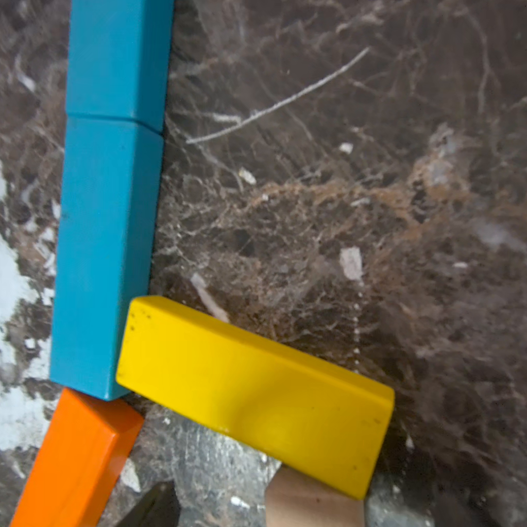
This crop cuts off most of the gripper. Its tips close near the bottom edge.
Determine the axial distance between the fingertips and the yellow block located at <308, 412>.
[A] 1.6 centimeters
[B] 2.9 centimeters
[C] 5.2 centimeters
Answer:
[A] 1.6 centimeters
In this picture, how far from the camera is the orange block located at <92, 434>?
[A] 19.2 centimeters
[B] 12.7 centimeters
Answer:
[B] 12.7 centimeters
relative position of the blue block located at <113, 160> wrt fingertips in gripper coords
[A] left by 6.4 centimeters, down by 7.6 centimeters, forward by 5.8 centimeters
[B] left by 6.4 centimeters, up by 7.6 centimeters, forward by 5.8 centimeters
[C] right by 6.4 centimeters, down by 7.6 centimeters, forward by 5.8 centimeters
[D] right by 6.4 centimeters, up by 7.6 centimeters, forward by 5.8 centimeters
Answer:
[B] left by 6.4 centimeters, up by 7.6 centimeters, forward by 5.8 centimeters
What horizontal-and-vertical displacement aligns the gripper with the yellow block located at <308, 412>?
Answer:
right by 0.1 centimeters, up by 1.6 centimeters
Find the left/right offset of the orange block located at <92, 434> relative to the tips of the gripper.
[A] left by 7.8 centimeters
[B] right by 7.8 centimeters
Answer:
[A] left by 7.8 centimeters
